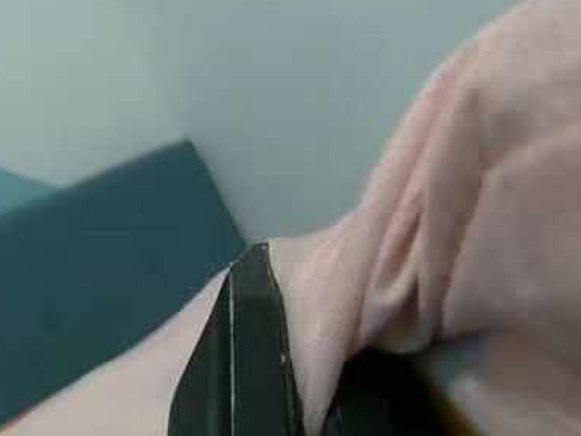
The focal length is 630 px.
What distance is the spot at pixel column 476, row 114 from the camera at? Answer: 6.5 centimetres
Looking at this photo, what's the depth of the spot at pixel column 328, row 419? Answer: 7.4 centimetres
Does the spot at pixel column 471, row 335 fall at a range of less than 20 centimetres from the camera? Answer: yes
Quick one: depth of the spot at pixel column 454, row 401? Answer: 7.8 centimetres
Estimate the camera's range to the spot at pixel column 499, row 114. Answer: 6.4 centimetres
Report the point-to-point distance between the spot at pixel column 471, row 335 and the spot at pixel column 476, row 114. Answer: 2.6 centimetres
